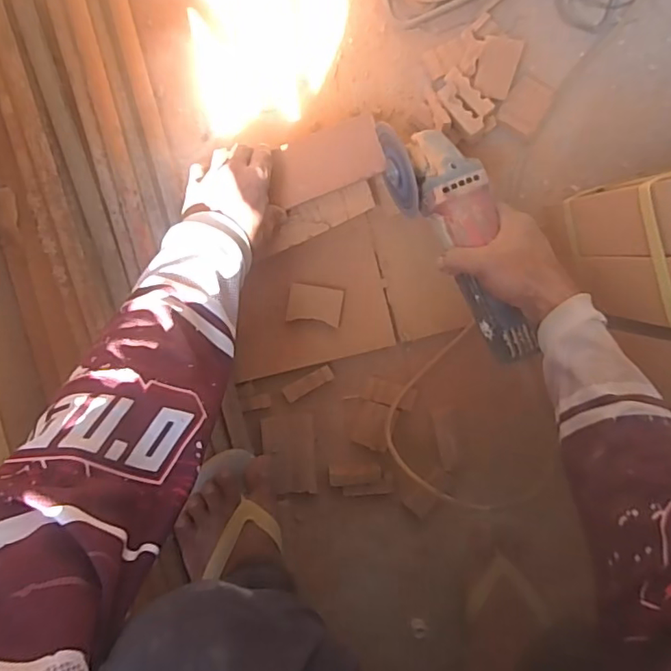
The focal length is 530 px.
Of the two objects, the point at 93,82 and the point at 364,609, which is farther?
the point at 364,609

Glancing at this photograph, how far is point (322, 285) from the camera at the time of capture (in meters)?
0.630

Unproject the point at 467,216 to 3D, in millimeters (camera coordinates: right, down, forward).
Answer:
(126, -117, 514)

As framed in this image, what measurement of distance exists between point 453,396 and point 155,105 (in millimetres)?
484

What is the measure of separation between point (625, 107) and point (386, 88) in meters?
0.285

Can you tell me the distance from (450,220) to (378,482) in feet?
1.075

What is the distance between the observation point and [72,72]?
0.541m

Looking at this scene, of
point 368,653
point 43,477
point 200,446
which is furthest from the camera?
point 368,653

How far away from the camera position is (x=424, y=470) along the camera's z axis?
649 mm

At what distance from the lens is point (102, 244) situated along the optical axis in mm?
568

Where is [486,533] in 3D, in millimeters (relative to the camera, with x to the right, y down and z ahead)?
(177, 232, 654)

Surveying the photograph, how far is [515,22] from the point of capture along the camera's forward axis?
0.603 meters

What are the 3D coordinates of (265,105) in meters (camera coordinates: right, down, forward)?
(-0.083, -0.269, 0.601)

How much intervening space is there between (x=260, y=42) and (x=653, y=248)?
464 millimetres

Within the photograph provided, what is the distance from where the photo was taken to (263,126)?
60.1cm

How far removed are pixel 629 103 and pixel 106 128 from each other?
60.2cm

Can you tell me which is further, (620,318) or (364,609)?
(364,609)

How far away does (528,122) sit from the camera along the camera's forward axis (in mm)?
606

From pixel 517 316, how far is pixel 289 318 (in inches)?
9.92

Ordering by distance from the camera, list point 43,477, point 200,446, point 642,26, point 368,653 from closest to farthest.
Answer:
point 43,477 → point 200,446 → point 642,26 → point 368,653

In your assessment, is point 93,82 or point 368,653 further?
point 368,653

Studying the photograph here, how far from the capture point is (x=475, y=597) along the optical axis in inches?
25.93

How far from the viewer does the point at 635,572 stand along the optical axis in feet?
1.261
